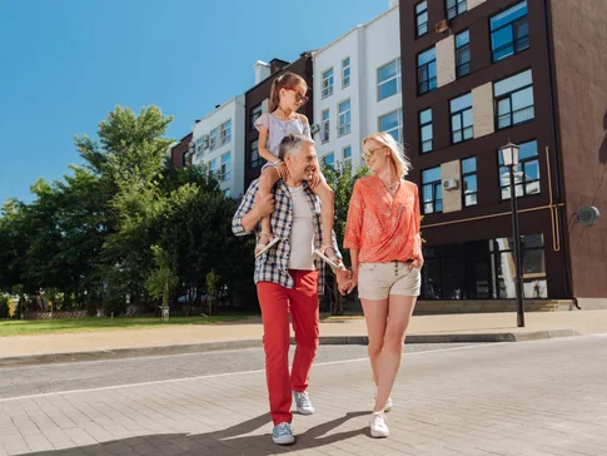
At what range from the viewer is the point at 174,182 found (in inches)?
1520

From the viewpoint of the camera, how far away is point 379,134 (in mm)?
3967

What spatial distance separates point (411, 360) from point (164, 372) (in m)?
3.58

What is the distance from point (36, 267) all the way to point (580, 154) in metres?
35.2

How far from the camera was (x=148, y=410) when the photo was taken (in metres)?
4.61

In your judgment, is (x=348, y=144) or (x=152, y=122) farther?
(x=152, y=122)

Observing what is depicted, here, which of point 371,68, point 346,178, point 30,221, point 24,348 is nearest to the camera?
point 24,348

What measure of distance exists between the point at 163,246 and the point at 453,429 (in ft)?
83.2

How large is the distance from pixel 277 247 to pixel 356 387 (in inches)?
98.6

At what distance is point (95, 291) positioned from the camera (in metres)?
37.5

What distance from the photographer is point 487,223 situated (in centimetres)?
2430

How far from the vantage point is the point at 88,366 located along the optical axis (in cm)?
848

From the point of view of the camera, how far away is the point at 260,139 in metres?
4.11

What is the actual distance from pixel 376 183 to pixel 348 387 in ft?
8.36

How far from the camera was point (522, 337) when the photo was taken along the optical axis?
10.8m

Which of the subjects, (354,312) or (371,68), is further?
(371,68)

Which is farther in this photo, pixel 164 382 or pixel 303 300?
pixel 164 382

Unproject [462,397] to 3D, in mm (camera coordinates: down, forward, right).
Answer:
(1551, 4822, 1454)

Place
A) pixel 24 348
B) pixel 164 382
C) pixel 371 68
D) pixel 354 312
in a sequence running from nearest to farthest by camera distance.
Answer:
pixel 164 382, pixel 24 348, pixel 354 312, pixel 371 68

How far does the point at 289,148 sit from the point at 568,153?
2202 centimetres

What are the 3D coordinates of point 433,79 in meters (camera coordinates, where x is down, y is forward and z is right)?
(-8.05, 28.70, 7.06)

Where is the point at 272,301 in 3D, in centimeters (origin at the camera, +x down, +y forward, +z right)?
(48, 350, -21)

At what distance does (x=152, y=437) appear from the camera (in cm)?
361
